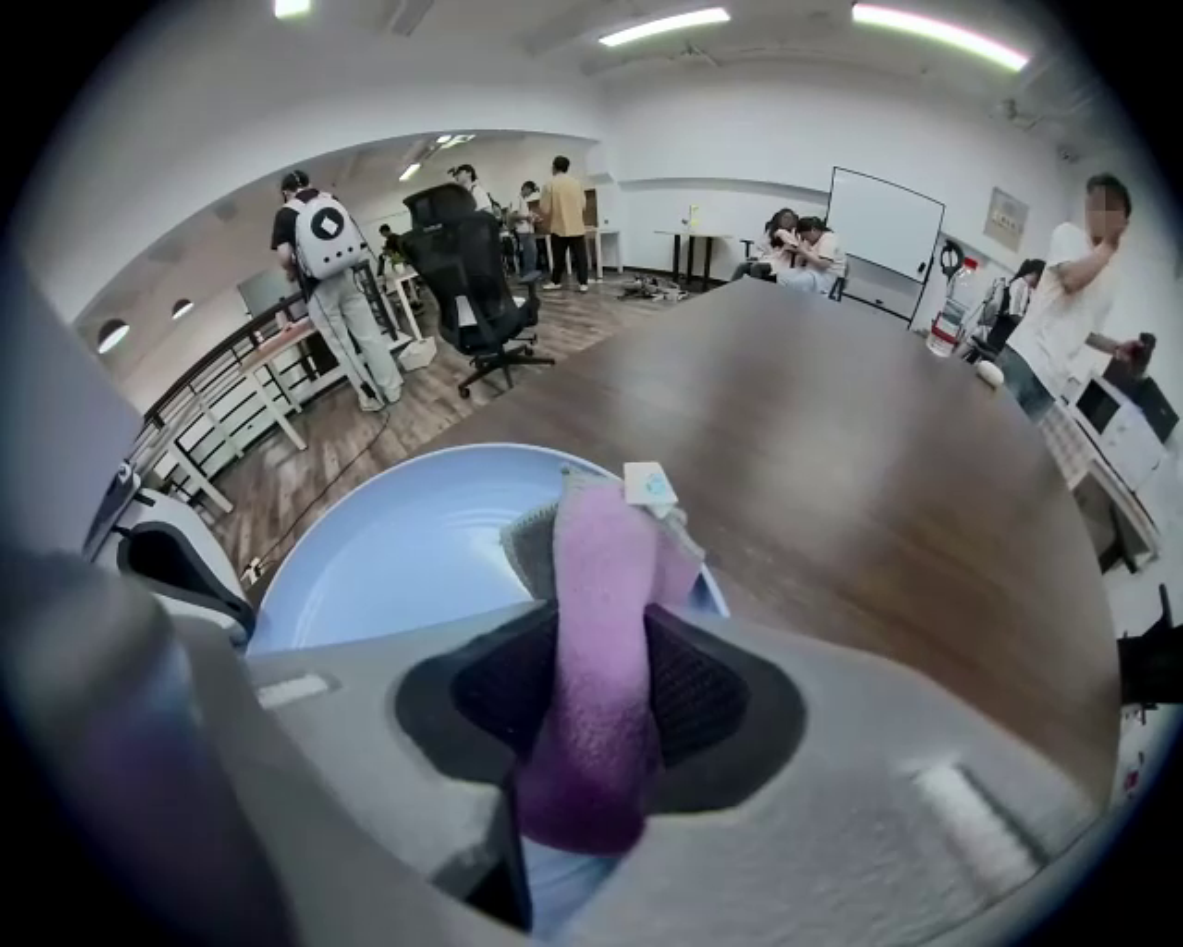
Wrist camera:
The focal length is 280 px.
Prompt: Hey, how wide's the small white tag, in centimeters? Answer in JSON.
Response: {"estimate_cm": 2.0}

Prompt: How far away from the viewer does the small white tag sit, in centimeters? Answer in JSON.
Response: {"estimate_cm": 11.6}

